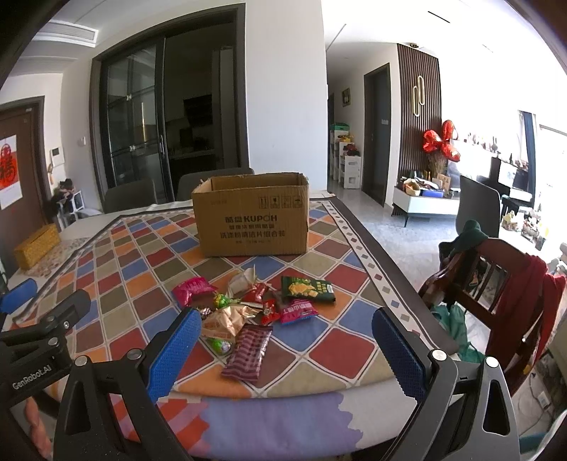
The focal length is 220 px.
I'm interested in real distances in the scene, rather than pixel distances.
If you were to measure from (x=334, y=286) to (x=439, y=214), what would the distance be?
2593mm

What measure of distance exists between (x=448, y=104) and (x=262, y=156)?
262.1 centimetres

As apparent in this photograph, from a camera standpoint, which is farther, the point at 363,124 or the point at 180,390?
the point at 363,124

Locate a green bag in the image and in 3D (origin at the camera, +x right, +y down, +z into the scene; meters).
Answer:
(306, 289), at (0.031, 0.070, 0.333)

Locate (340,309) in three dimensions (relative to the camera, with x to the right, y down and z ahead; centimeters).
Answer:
(8.5, 10.2, 32.4)

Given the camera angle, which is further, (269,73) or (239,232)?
(269,73)

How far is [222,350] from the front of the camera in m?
0.245

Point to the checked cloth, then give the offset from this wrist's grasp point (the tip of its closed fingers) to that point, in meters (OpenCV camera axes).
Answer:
(141,277), offset (-0.318, 0.036, 0.271)

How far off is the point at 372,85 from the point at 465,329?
3703 millimetres

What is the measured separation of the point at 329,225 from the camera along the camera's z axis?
592 mm

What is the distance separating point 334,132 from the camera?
377.5 cm

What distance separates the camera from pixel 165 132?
4.740 feet

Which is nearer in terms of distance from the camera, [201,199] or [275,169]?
[201,199]

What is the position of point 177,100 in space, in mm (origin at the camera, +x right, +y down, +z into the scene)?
(-987, -1306, 1487)

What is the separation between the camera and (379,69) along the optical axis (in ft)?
7.053

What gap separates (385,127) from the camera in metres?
2.710

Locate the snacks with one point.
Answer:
[248,305]

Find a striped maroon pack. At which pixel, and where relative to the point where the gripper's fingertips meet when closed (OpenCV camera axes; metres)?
[250, 351], offset (-0.047, 0.098, 0.118)

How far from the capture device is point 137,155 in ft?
4.969

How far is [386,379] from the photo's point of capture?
20.5 centimetres

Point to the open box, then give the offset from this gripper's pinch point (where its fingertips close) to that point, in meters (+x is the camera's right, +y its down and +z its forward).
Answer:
[251,220], offset (-0.068, -0.082, 0.290)

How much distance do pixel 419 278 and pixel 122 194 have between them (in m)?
2.104
